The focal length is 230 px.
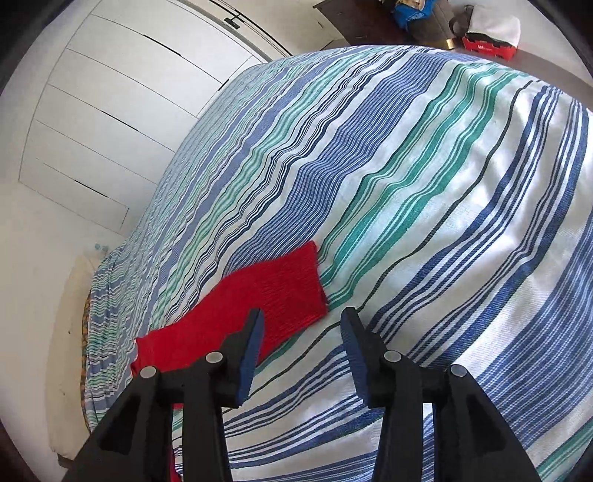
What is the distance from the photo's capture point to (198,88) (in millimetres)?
1491

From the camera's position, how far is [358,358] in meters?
0.082

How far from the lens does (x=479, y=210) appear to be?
0.094 metres

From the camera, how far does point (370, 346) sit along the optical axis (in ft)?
0.274

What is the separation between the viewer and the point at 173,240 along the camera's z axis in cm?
44.7

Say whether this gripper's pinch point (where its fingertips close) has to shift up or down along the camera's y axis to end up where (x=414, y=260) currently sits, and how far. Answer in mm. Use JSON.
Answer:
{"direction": "up", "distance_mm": 33}

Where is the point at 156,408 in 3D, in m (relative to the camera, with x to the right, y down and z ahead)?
(-0.047, 0.051, 0.051)

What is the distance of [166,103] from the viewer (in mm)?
1457

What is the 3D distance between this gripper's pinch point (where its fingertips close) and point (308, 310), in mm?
24

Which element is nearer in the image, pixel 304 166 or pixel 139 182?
pixel 304 166

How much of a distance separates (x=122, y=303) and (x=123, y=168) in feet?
5.162

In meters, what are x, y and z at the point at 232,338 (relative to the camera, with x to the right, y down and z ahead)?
(-0.029, 0.036, 0.090)

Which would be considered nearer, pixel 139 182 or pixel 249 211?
pixel 249 211

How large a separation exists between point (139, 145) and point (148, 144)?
9.3 cm

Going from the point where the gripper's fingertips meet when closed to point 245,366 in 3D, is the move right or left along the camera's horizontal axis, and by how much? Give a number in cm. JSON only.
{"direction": "left", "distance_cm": 2.2}

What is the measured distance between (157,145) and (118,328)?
169.6 centimetres

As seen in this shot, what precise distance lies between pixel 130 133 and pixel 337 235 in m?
2.353

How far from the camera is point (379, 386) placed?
0.211 ft

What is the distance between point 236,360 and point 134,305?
34.10 inches

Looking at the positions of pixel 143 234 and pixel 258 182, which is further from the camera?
pixel 143 234

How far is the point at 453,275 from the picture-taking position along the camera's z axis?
0.096 meters

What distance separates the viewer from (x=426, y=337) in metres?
0.095

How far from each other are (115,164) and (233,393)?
99.52 inches

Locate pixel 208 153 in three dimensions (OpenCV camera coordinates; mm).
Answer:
(-239, -266, 528)

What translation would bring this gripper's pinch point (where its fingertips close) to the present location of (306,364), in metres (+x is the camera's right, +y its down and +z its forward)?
(0.003, 0.037, 0.009)

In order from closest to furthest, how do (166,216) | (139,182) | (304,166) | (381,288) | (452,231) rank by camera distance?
(452,231), (381,288), (304,166), (166,216), (139,182)

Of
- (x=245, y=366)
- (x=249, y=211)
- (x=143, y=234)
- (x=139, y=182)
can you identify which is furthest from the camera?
(x=139, y=182)
